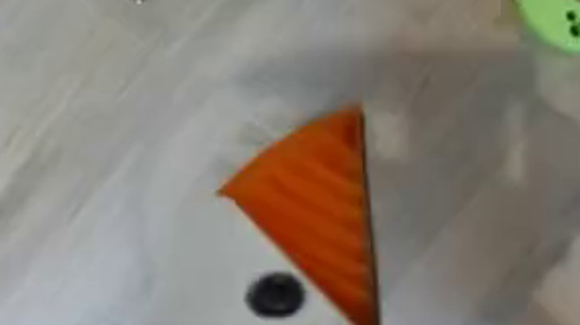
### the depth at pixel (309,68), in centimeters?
about 47.0 centimeters

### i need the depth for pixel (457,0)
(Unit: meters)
about 0.456 meters

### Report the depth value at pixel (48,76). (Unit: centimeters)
about 49.0 centimeters

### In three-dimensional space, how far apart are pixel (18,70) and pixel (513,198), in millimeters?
about 333 millimeters

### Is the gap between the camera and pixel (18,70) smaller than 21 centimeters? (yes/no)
no

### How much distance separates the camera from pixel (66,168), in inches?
about 19.3 inches

